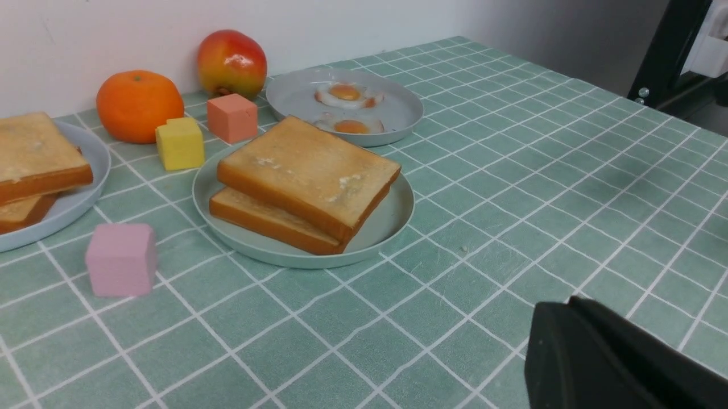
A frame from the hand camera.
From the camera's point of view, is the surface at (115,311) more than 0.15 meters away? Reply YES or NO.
YES
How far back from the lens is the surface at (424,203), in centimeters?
48.1
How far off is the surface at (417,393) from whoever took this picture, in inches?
12.1
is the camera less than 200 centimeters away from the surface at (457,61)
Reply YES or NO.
YES
